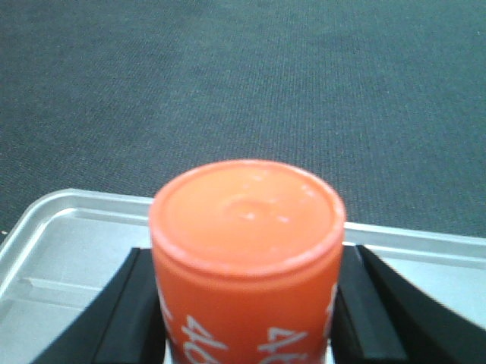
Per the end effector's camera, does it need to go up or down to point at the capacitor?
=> up
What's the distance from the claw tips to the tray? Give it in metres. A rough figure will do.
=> 0.09
